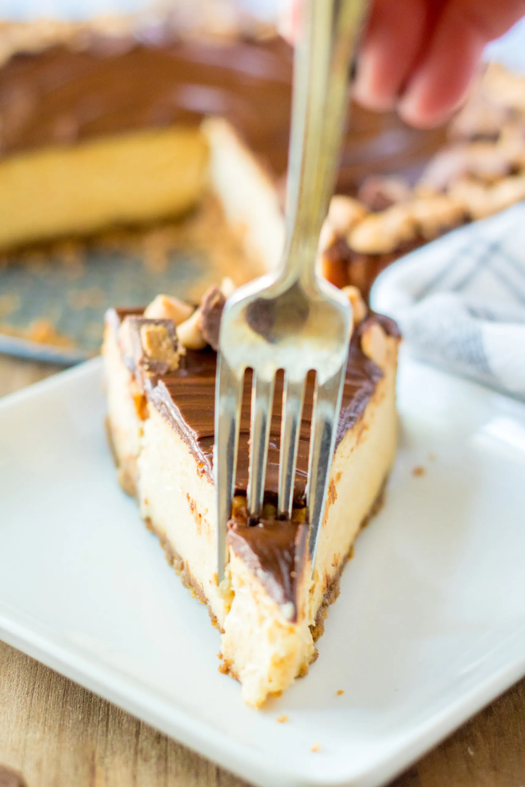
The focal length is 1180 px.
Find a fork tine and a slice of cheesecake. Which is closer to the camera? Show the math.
Fork tine: at (225, 448), depth ≈ 23.3 cm
Slice of cheesecake: at (186, 485), depth ≈ 26.3 cm
Depths: 23.3 < 26.3
Answer: fork tine
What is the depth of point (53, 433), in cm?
30.4
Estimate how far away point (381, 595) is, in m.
0.26
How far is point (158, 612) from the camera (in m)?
0.26
